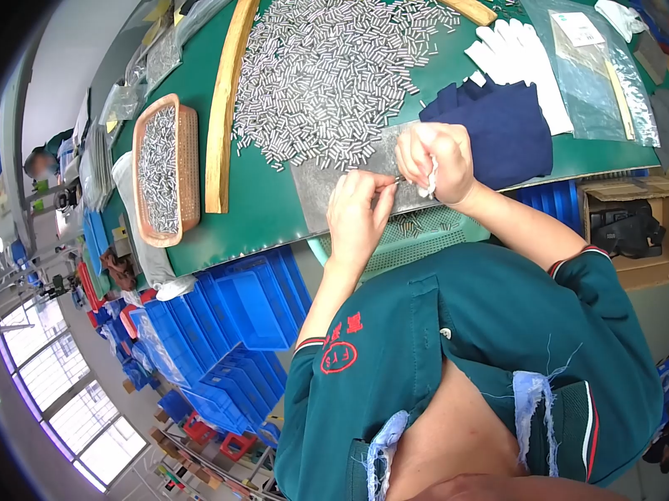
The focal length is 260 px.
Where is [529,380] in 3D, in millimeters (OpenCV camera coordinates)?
(115, 78, 105)

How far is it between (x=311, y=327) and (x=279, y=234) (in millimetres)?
152

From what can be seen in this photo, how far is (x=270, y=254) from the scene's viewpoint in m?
1.165

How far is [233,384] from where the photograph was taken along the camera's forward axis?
1.251m

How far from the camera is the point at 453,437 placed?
0.412 ft

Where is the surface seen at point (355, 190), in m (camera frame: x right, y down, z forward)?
(0.023, -0.068, 0.287)

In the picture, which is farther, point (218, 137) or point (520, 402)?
point (218, 137)

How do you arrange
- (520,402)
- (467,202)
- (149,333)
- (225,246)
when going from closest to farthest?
(520,402)
(467,202)
(225,246)
(149,333)

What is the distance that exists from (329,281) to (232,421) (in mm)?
1284

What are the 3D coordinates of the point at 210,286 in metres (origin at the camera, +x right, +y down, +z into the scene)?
(-0.620, 0.173, 1.158)

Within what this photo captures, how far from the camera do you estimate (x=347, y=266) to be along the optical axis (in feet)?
1.008

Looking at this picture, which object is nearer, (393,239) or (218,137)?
(218,137)

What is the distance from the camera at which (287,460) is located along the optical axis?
0.619 feet

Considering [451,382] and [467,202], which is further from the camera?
[467,202]

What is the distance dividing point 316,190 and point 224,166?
18.0cm

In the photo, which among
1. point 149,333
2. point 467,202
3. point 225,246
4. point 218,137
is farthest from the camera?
point 149,333

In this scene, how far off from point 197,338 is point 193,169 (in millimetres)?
864

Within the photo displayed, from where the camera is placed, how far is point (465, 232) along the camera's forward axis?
15.89 inches

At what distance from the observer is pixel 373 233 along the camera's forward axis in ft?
0.965

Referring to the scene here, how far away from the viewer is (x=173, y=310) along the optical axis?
0.925 m

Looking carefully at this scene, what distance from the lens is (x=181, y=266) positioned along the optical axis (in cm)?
54.4

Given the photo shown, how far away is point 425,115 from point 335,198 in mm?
152

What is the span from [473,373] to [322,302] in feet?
0.775
